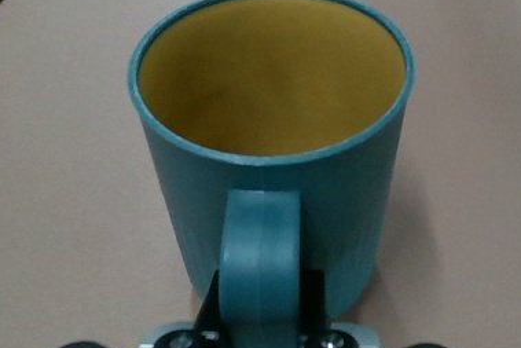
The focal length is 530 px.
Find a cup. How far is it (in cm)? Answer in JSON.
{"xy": [271, 92], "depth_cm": 20.1}
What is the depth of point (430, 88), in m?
0.31
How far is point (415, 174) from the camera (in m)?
0.26
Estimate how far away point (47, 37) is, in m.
0.33
